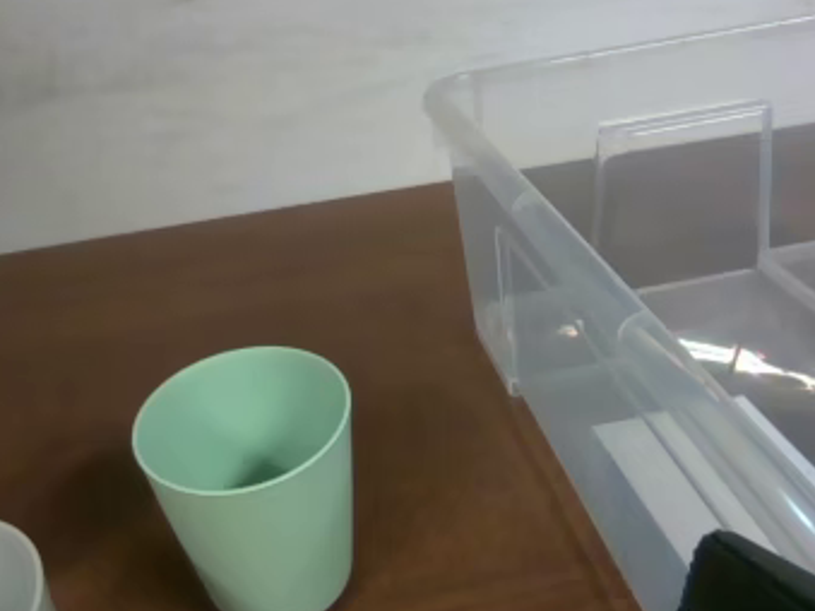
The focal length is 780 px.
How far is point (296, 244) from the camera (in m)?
0.577
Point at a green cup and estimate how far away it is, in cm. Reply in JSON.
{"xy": [241, 429], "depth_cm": 31.6}
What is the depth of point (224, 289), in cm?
53.0
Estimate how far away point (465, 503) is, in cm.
33.6
